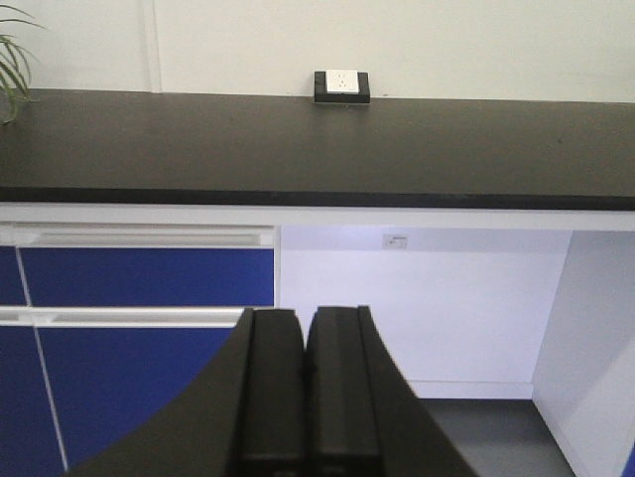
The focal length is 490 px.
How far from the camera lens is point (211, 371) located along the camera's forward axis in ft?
0.302

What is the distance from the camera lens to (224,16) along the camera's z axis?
1.298 meters

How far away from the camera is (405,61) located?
1.344 metres

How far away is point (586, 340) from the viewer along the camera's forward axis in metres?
1.094

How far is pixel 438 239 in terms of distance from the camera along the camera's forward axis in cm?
116.5

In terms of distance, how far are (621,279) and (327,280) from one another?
615 mm

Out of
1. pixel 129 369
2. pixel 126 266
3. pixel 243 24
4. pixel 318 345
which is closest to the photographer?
pixel 318 345

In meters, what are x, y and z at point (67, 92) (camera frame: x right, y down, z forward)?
(-0.619, -0.323, 1.291)

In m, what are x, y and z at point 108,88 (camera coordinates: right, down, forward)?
(-0.543, -0.353, 1.364)

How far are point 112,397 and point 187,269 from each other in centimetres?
29.4

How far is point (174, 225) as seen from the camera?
2.495ft

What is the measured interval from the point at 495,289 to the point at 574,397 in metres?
0.293

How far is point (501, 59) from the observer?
4.401ft

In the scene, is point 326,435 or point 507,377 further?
point 507,377

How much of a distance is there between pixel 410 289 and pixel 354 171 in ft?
1.730

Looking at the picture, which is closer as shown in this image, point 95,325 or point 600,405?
point 95,325

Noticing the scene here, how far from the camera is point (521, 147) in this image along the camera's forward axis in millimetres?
942

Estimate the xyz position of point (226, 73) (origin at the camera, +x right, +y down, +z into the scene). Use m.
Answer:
(-0.216, -0.395, 1.353)

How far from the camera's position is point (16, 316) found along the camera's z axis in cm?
81.2

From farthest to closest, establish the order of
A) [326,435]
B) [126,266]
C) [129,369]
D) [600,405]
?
1. [600,405]
2. [129,369]
3. [126,266]
4. [326,435]

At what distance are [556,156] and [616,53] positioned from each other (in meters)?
0.679

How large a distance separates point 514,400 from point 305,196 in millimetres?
1060

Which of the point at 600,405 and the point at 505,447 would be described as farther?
the point at 505,447
